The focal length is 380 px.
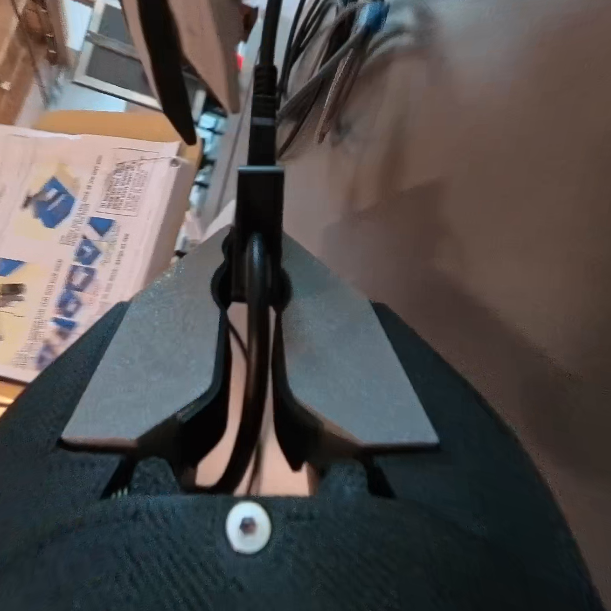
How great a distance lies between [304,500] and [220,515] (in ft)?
0.039

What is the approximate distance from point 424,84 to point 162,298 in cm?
16.4

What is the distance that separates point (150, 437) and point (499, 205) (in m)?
0.124

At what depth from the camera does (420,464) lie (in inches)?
2.67

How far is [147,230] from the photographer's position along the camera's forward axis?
36.7 cm

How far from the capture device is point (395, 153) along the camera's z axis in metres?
0.187

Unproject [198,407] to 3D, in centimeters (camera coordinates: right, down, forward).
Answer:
(-2.1, 1.8, 7.0)

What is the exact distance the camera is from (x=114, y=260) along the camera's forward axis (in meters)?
0.364

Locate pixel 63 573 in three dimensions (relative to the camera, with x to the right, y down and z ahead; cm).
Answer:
(-3.0, 3.2, 4.6)

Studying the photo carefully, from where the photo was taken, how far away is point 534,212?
119mm

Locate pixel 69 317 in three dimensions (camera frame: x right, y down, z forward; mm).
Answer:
(-243, 10, 352)

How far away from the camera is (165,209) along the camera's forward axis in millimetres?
356

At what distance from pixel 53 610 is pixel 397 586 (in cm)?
4.0

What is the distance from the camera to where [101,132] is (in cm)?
40.2

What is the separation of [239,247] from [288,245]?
15mm

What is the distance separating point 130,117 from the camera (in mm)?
405

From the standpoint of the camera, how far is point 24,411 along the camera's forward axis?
6.4 cm
